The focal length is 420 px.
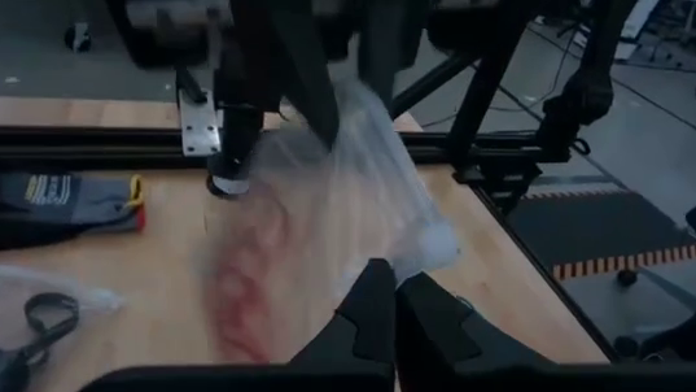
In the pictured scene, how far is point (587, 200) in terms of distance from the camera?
2082 millimetres

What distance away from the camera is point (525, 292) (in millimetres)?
526

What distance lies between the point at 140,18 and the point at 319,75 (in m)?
0.086

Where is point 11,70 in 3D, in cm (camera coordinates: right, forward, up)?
(-157.8, 198.3, 58.6)

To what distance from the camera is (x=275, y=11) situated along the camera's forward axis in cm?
15.3

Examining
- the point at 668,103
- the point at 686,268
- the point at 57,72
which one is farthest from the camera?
the point at 668,103

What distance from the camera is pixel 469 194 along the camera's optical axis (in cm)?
67.9

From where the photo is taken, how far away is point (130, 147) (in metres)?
0.568

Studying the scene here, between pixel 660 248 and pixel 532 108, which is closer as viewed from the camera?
pixel 660 248

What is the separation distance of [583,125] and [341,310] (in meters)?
0.866

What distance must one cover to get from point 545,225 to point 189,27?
1.902 m

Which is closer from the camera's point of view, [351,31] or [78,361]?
[351,31]

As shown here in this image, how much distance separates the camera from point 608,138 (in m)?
2.824

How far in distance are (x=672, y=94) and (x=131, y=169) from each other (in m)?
4.953

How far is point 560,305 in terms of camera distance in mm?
520

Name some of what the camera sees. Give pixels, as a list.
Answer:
- bag (325, 188)

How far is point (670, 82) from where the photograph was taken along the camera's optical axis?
4.302m

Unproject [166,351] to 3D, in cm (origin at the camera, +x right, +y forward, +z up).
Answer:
(-16.2, 37.3, -13.9)
